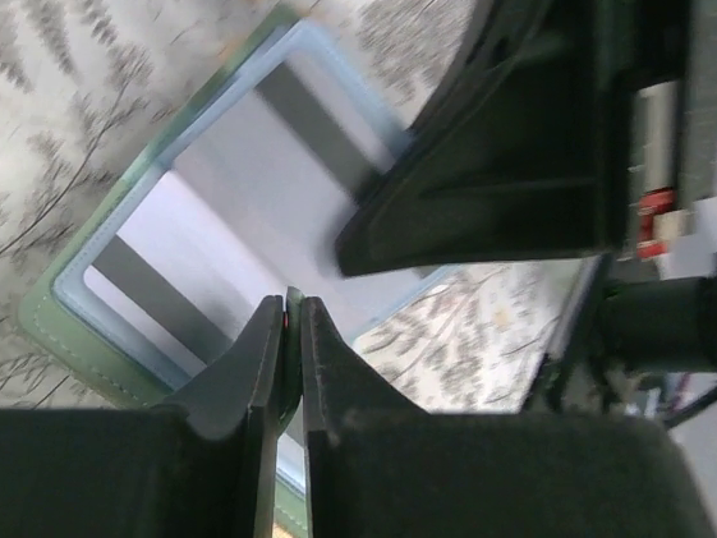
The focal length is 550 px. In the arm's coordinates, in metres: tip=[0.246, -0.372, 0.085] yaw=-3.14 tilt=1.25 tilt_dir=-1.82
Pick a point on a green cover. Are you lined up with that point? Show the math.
Green cover: at (101, 366)
Spot straight below the gripper: (179, 331)
Offset right in the picture ≈ -0.038 m
Offset up in the picture ≈ -0.016 m
Picture right, in the arm's axes = (cos(yaw), sin(yaw)) = (cos(-3.14), sin(-3.14)) = (-1.000, -0.002)
Picture up, in the arm's axes = (-sin(yaw), cos(yaw)) = (0.002, -1.000)
Move = offset right * picture right + offset up * picture up = -0.038 * (-1.000, -0.002) + (-0.016) * (0.002, -1.000) = (0.038, 0.016) m
New position = tip + move = (0.246, -0.372) + (0.038, 0.016) = (0.284, -0.356) m
Length of the move = sqrt(0.038^2 + 0.016^2) = 0.041 m
Lined up (within 0.02 m)? 0.041 >= 0.02, so no
